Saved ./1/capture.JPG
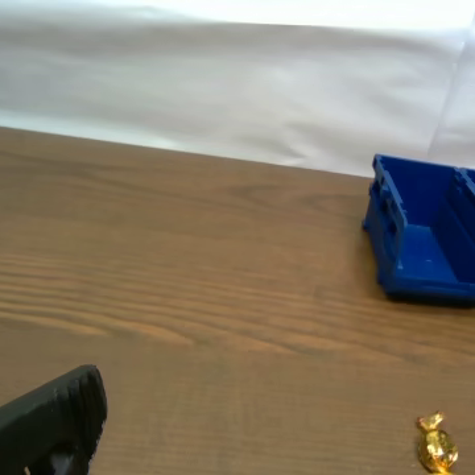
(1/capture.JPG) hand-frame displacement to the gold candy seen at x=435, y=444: 7.6cm right, 15.7cm down, 11.3cm forward
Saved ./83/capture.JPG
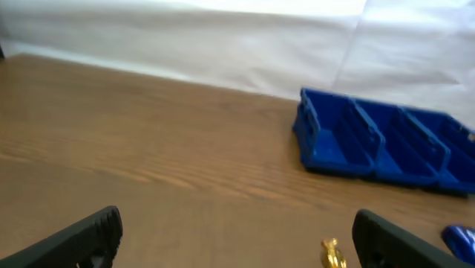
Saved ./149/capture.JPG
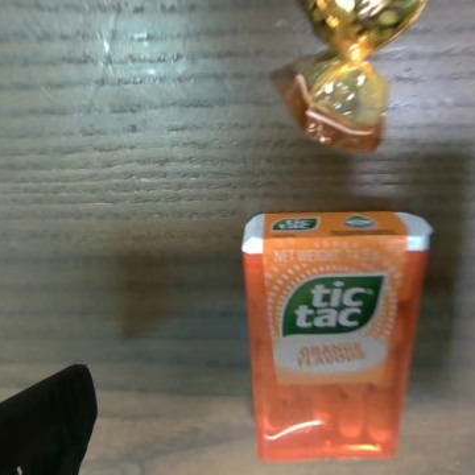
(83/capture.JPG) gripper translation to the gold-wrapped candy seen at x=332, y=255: 10.1cm right, 15.7cm down, 10.8cm forward
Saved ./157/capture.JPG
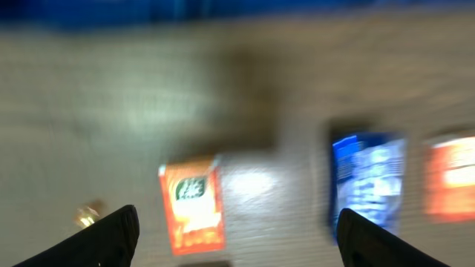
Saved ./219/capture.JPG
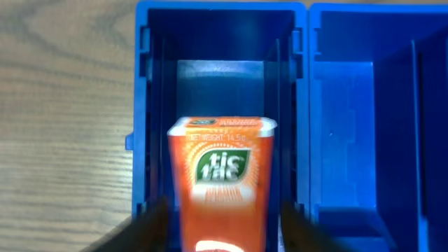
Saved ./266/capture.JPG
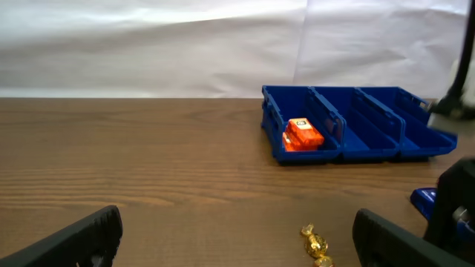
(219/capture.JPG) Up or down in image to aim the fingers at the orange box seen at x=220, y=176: Up
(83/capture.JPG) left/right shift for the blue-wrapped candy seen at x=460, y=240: 26.6cm right
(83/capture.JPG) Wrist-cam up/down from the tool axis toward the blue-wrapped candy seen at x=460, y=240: Down
